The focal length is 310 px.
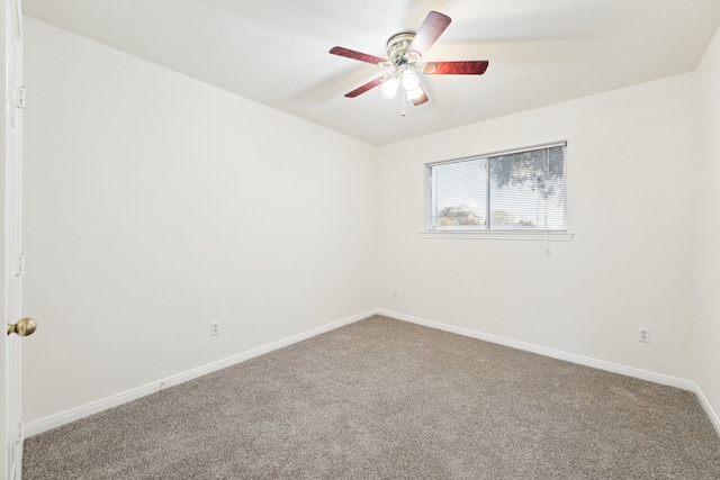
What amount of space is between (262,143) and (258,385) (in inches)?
82.0

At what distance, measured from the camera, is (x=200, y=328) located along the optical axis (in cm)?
251

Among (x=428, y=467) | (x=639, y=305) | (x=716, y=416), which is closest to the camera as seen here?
(x=428, y=467)

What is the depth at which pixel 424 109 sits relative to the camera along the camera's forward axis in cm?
297

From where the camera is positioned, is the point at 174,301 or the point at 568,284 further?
the point at 568,284

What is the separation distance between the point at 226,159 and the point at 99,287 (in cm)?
130

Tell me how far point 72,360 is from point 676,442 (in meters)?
3.53

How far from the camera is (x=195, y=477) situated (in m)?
1.48

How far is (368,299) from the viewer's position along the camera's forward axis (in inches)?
164

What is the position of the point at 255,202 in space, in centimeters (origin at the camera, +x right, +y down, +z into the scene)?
(-96, -34, 287)

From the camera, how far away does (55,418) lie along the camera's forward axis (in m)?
1.83

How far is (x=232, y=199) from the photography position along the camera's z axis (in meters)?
2.70

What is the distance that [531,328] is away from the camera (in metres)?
3.01

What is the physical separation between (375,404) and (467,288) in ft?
5.94

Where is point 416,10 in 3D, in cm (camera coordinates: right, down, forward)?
(30, -123, 167)

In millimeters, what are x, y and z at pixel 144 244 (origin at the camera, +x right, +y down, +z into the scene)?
(-1517, 32, 2191)

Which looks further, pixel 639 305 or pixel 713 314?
pixel 639 305

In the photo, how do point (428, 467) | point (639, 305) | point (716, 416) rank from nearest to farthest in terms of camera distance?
point (428, 467)
point (716, 416)
point (639, 305)

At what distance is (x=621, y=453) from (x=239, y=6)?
3.12 metres

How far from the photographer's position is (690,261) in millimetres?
2287

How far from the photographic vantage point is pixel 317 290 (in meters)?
3.48

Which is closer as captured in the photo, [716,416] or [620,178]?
[716,416]

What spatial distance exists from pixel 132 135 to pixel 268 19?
4.01 ft
